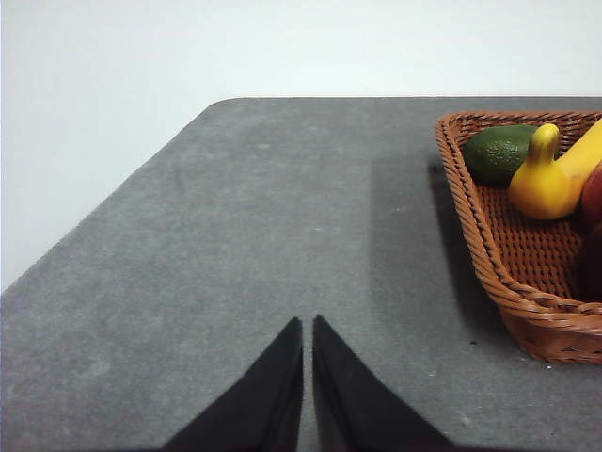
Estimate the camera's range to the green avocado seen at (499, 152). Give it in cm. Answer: 38.2
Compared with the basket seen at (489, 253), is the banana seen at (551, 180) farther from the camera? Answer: Yes
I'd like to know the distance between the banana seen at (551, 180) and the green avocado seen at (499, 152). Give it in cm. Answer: 8.5
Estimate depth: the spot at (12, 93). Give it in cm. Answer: 75.7
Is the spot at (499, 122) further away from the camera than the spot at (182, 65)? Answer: No
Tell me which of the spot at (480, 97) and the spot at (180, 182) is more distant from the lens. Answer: spot at (480, 97)
